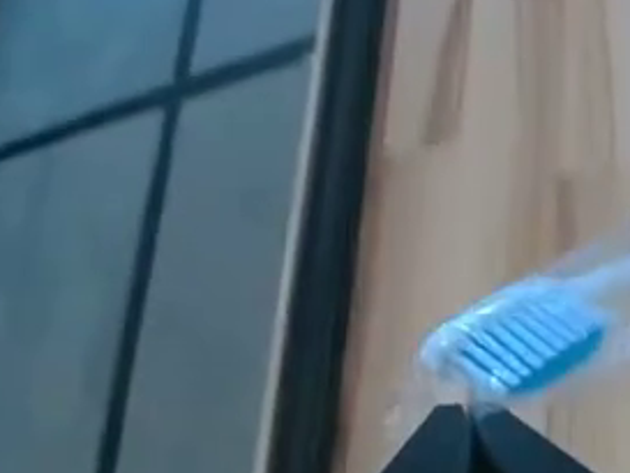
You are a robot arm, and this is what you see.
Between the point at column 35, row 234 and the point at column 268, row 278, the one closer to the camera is the point at column 268, row 278.
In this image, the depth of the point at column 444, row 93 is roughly 1.1 ft.
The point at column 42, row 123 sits 8.6 ft from the camera.
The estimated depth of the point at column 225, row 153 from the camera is 6.2 ft.
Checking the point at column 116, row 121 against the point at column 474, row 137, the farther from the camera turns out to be the point at column 116, row 121.
